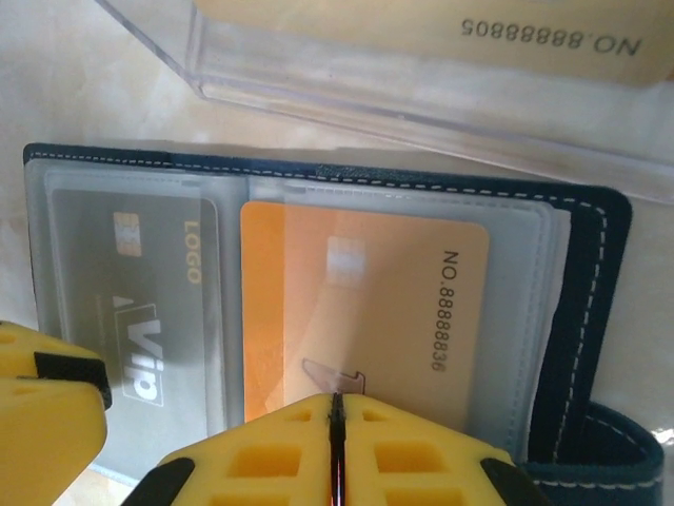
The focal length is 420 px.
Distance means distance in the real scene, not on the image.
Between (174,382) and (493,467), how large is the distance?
8.8cm

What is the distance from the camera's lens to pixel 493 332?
3.35 inches

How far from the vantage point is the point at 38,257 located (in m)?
0.126

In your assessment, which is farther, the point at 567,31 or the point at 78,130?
the point at 78,130

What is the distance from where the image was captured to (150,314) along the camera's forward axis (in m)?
0.114

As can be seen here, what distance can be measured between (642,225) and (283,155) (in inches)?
2.85

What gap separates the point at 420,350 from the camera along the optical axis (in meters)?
0.090

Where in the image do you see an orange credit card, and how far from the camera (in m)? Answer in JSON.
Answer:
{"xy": [358, 306], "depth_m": 0.093}

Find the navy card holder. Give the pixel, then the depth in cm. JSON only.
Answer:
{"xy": [590, 295], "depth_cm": 7.7}

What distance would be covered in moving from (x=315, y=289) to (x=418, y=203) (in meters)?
0.030

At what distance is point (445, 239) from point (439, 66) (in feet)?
0.110

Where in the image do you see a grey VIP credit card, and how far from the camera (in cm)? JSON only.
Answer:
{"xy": [126, 306], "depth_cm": 11.6}

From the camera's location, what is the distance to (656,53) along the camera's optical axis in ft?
0.215

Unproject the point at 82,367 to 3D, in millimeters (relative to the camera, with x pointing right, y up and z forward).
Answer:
(-66, -28, 106)

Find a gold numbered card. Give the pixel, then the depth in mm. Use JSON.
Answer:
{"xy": [474, 27], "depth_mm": 75}

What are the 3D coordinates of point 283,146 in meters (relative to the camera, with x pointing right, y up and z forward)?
(-0.012, 0.026, 0.096)

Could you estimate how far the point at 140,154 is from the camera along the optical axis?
0.368 ft

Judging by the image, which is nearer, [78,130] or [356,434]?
[356,434]

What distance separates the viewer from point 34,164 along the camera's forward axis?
0.122 meters

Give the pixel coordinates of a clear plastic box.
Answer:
[421, 73]

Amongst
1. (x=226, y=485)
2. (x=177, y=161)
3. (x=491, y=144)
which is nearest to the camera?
(x=226, y=485)

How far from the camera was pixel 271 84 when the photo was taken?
3.70 inches
